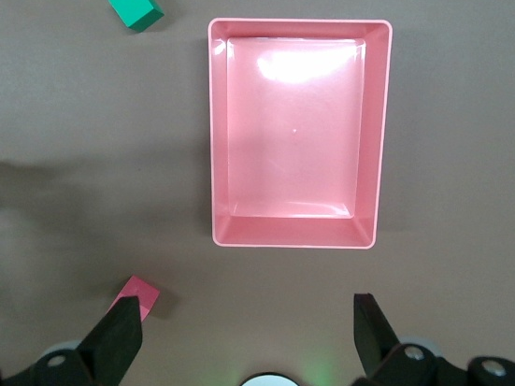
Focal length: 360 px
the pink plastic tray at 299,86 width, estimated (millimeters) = 242
